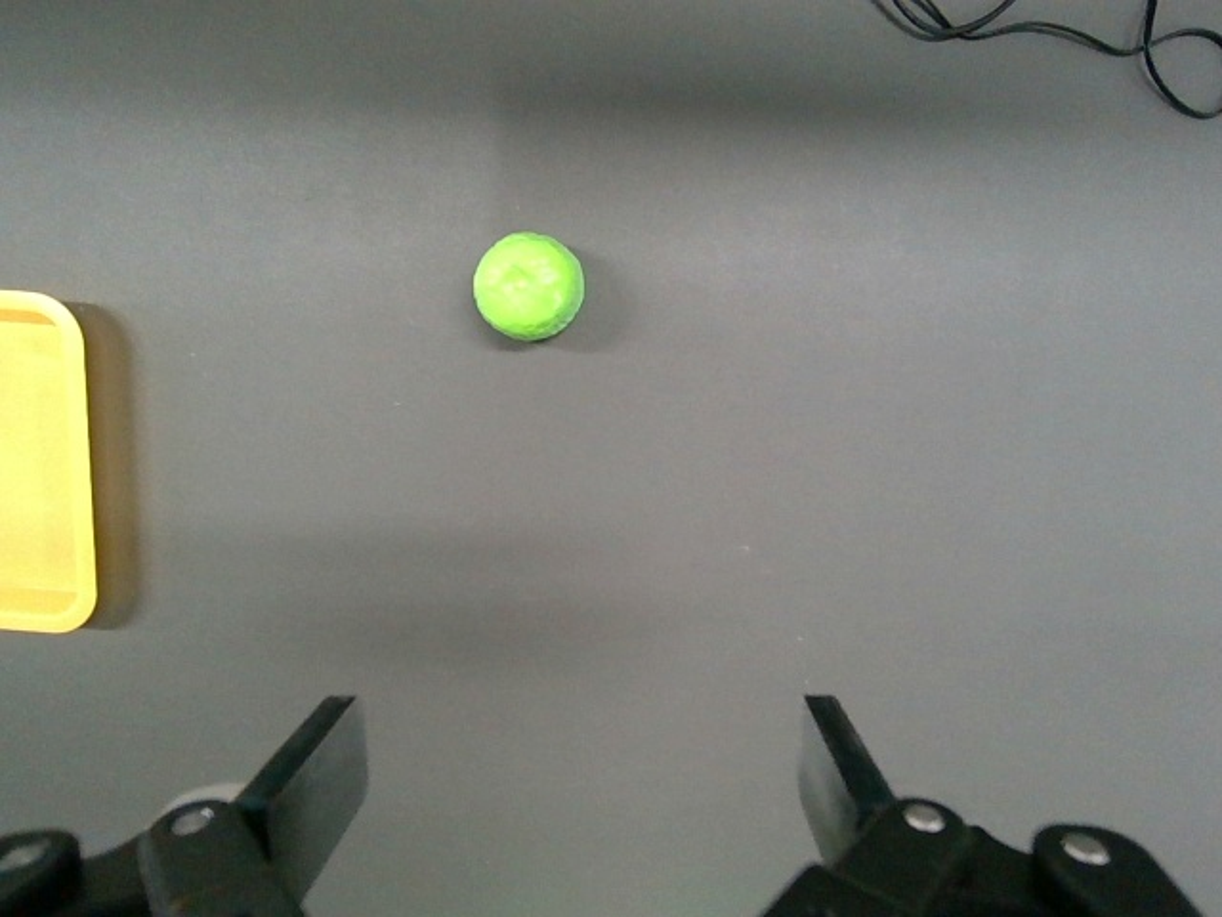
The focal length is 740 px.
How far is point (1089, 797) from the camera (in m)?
0.60
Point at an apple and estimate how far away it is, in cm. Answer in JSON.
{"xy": [529, 285], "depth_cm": 47.8}
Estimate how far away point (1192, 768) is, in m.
0.59
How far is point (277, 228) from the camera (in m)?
0.55
